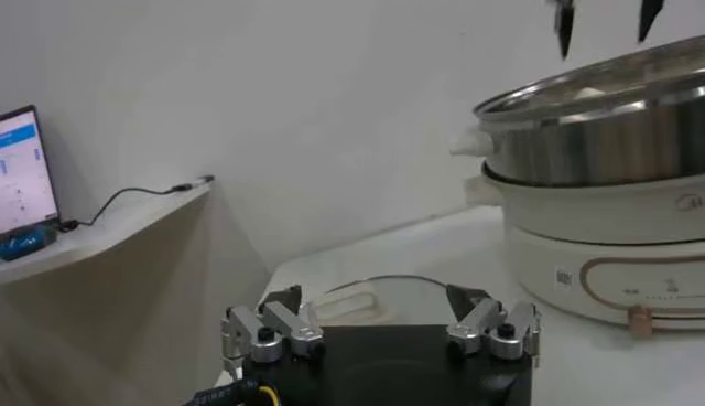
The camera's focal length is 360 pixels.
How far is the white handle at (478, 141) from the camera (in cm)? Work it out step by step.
Real span ≈ 4.3 cm
Opposite edges: (453, 141), (494, 141)
Span in pixels = 494 - 453 = 41 px
Depth = focal length * real span / span in pixels = 360 * 4.3 / 41 = 37.8 cm
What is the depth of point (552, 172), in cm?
31.7
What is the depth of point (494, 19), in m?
0.642
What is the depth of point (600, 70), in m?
0.471
